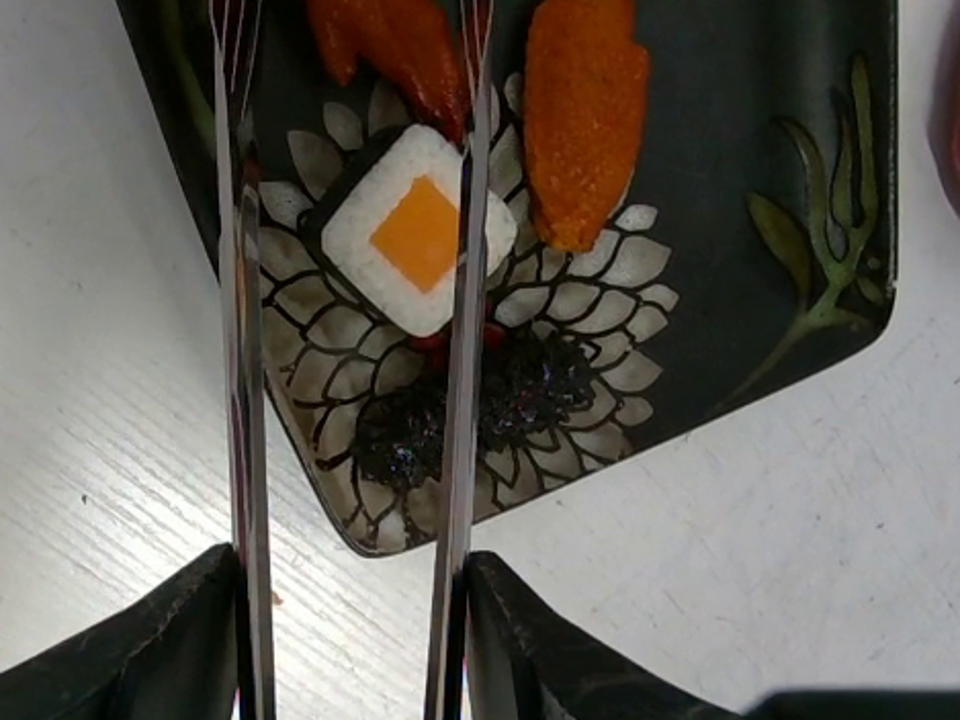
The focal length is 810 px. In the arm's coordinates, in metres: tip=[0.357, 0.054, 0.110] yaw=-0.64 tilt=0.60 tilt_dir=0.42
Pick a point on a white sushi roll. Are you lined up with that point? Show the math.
White sushi roll: at (389, 234)
Where the gripper would land if it went straight down: (279, 449)
Offset right in the picture ≈ 0.028 m
Offset up in the picture ≈ 0.055 m
Picture right, in the arm's axes = (cos(yaw), sin(yaw)) = (cos(-0.64), sin(-0.64)) = (0.802, -0.597)
Picture up, in the arm's axes = (-sin(yaw), cos(yaw)) = (0.597, 0.802)
Move = offset right * picture right + offset up * picture up = 0.028 * (0.802, -0.597) + 0.055 * (0.597, 0.802) = (0.055, 0.027) m
New position = tip + move = (0.357, 0.054) + (0.055, 0.027) = (0.412, 0.081) m
Length of the move = sqrt(0.055^2 + 0.027^2) = 0.061 m
Lined up (within 0.02 m)? 0.061 >= 0.02, so no
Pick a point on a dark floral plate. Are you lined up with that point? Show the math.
Dark floral plate: at (739, 268)
Where the gripper would land if it went straight down: (279, 449)
Offset right in the picture ≈ 0.147 m
Offset up in the picture ≈ 0.040 m
Picture right, in the arm's axes = (cos(yaw), sin(yaw)) = (cos(-0.64), sin(-0.64)) = (0.802, -0.597)
Picture up, in the arm's axes = (-sin(yaw), cos(yaw)) = (0.597, 0.802)
Move = offset right * picture right + offset up * picture up = 0.147 * (0.802, -0.597) + 0.040 * (0.597, 0.802) = (0.142, -0.056) m
New position = tip + move = (0.357, 0.054) + (0.142, -0.056) = (0.499, -0.002) m
Length of the move = sqrt(0.142^2 + (-0.056)^2) = 0.153 m
Lined up (within 0.02 m)? 0.153 >= 0.02, so no
